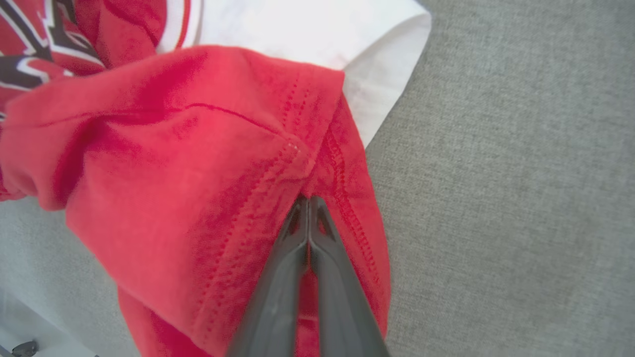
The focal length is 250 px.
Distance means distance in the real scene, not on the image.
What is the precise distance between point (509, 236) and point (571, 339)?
0.173ft

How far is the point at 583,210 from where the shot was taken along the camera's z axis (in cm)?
9.4

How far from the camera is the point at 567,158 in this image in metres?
0.10

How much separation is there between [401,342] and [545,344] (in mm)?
60

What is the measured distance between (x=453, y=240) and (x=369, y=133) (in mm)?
58

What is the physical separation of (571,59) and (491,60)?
3.2 cm

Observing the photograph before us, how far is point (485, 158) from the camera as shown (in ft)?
0.33

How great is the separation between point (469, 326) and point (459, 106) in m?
0.10

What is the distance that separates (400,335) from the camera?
0.365ft

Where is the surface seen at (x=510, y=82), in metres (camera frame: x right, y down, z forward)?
(0.080, -0.039, 0.099)

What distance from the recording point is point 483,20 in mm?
102

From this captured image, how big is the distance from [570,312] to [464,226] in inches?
2.23

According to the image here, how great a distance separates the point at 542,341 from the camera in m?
0.10

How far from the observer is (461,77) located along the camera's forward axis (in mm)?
103

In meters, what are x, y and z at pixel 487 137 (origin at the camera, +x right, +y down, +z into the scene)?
(0.071, -0.017, 0.101)

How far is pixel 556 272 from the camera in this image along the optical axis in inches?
3.79

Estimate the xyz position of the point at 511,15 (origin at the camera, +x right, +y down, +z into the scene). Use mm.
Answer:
(82, -69, 100)

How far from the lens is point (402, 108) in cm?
10.5
